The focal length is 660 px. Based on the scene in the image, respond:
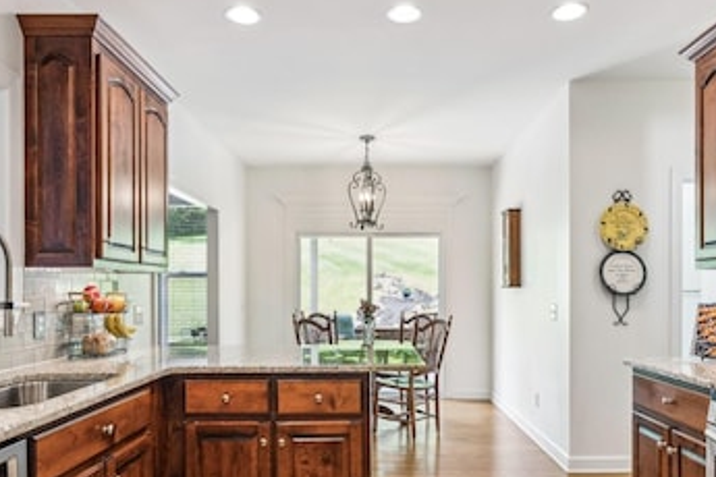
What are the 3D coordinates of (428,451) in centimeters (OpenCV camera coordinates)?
(53, 160, 482)

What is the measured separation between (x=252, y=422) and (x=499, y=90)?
2963mm

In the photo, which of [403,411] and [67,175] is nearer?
[67,175]

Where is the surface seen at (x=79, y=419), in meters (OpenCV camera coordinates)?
(-0.85, 0.56, 1.99)

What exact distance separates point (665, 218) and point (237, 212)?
4.16 metres

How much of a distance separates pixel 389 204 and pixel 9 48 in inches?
191

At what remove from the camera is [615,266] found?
14.1ft

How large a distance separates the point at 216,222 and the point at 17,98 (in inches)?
137

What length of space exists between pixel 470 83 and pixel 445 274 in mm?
3033

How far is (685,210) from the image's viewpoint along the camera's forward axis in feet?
14.8

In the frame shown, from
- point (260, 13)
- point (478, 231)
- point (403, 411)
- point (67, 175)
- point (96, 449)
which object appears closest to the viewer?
point (96, 449)

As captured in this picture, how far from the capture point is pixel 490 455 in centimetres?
467

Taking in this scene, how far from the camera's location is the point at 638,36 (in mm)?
3669

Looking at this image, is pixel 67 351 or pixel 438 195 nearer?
pixel 67 351

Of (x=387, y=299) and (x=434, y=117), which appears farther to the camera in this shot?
(x=387, y=299)

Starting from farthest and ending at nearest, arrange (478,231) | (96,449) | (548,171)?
(478,231), (548,171), (96,449)

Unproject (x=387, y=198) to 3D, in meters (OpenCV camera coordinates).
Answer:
(0.32, -0.42, 7.27)

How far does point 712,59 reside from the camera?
2.95 meters

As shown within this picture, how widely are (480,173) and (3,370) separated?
559cm

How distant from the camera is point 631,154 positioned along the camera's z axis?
173 inches

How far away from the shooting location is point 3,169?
8.80 feet

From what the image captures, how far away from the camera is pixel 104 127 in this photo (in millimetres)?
2816

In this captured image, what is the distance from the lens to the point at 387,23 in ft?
11.6
